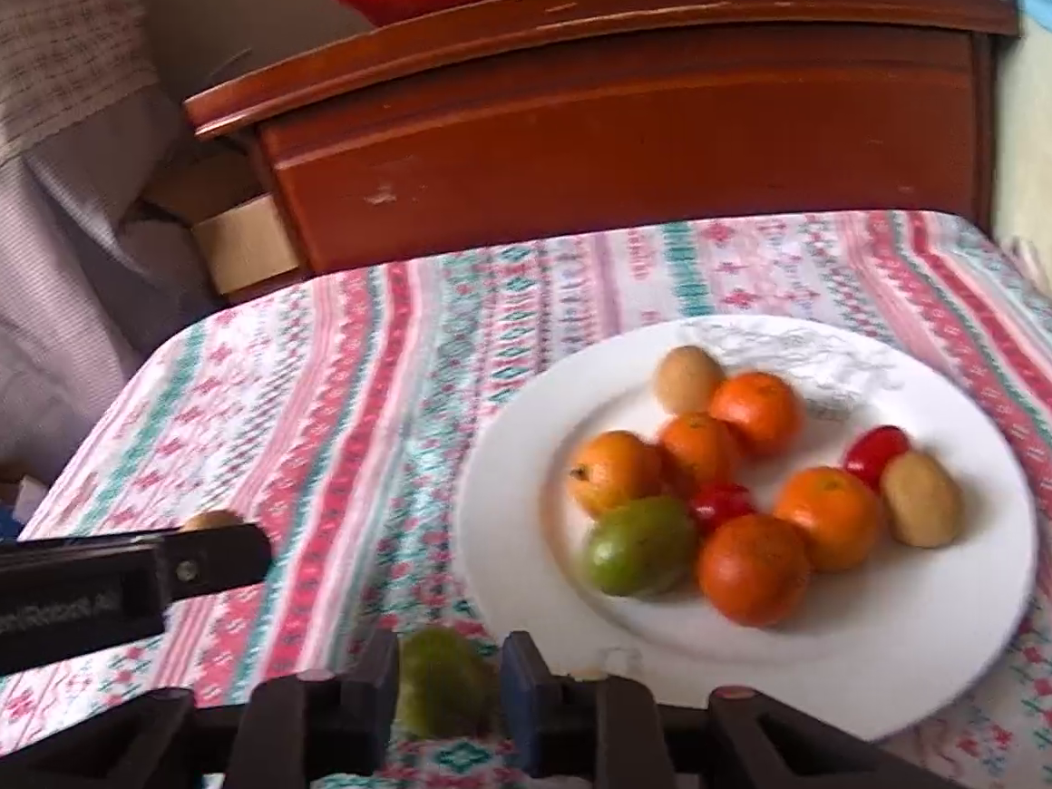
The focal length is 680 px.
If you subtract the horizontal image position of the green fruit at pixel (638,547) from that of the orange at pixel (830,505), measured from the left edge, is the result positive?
Yes
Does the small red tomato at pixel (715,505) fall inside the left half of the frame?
No
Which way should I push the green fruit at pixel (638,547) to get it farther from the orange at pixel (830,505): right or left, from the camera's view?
Left
